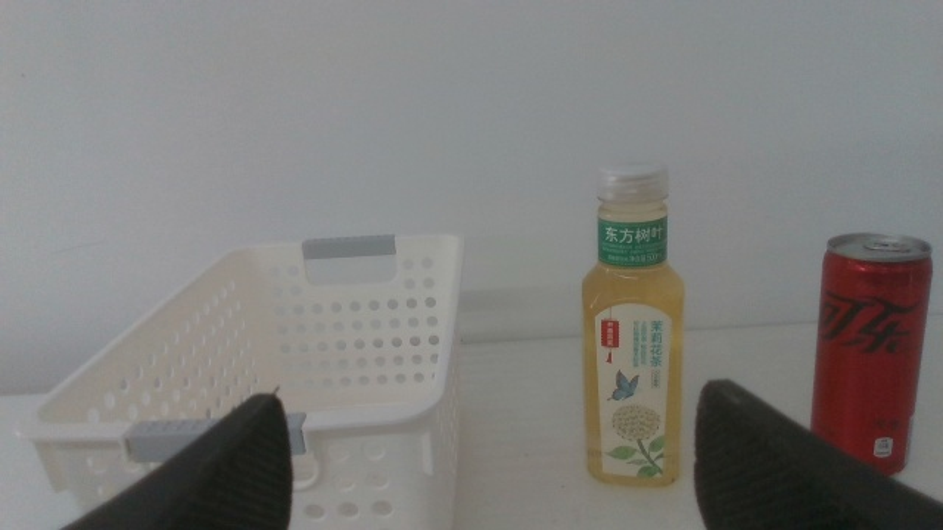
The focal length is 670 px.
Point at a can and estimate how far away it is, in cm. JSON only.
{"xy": [873, 346], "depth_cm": 37.5}
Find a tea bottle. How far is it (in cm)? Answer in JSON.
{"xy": [631, 354], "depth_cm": 39.0}
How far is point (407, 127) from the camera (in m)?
0.585
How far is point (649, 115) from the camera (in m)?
0.576
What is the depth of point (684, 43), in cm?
55.3
